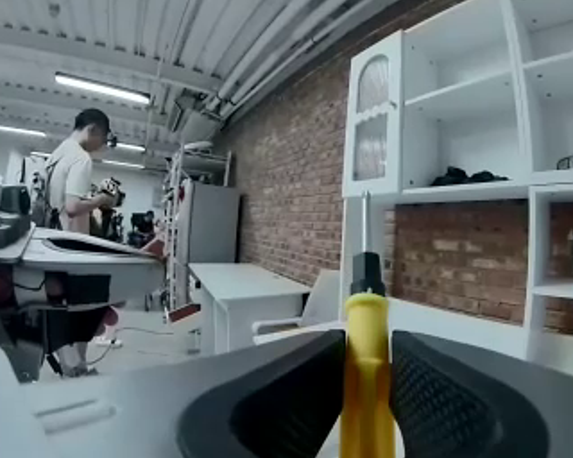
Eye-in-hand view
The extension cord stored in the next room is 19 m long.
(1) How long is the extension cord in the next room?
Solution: The extension cord is 19 m long.
(2) Please tell me the depth of point (x=516, y=247) as seen from the camera. I need it in mm. Just the number.
Solution: 725
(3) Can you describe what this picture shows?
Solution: A gripper holds a yellow-handled screwdriver upright in a workshop-like room with a brick wall, white shelves, a white desk and a person standing on the left.
(4) Which one's nearer, point (x=462, y=16) or point (x=163, y=50)?
Solution: point (x=462, y=16)
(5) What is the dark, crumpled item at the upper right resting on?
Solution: A white shelf
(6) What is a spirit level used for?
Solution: A spirit level is used to check whether a surface is perfectly horizontal or vertical.
(7) I want to know how far the screwdriver at pixel (x=366, y=419) is from the camera. I need it in mm. Just the number.
Solution: 94
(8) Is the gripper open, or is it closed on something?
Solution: Closed on something
